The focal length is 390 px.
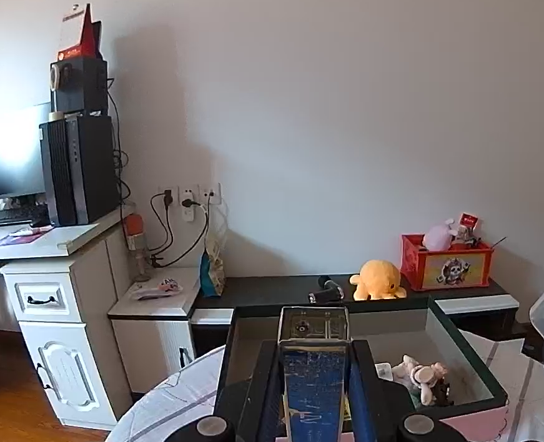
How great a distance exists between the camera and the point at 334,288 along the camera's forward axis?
4.289ft

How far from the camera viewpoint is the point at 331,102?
1.41 metres

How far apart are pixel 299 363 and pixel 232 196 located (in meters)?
1.40

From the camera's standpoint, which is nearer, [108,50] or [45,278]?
[45,278]

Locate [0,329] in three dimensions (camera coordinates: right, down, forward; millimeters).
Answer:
(-1587, 573, 1747)

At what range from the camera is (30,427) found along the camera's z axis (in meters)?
1.15

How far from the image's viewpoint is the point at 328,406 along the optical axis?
0.11 m

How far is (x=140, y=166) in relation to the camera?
1478mm

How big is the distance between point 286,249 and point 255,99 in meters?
0.60

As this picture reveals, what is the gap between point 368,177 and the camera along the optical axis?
1462 mm

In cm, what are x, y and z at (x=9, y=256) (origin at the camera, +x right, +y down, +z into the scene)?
(-83.9, 9.1, 101.0)

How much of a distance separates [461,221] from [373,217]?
0.39 meters

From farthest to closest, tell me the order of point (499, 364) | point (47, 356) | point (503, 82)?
1. point (503, 82)
2. point (47, 356)
3. point (499, 364)

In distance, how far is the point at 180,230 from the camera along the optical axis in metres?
1.51

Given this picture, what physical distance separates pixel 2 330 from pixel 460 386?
2.29 meters

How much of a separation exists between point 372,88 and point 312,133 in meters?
0.29

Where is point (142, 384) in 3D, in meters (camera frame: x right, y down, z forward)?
(-0.500, 0.597, 1.292)

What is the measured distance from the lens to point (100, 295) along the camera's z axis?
46.41 inches

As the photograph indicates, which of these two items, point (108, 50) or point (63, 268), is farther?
point (108, 50)

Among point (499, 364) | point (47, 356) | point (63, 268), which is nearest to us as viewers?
point (499, 364)

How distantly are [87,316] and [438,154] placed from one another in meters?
1.41

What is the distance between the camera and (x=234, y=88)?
1.41 m
